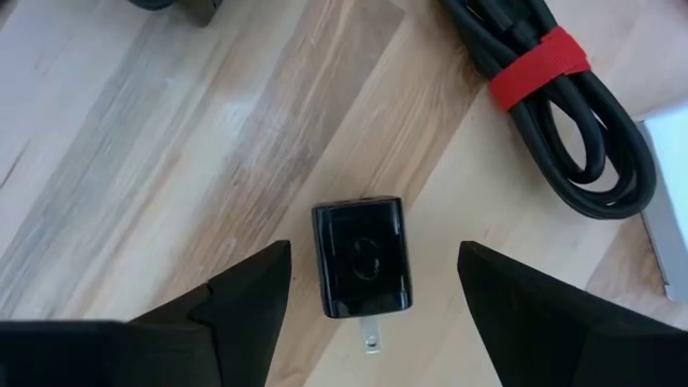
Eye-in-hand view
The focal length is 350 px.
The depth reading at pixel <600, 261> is 15.7 cm.
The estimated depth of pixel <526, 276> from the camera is 7.8 cm.
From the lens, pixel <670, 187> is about 13.9 cm away.
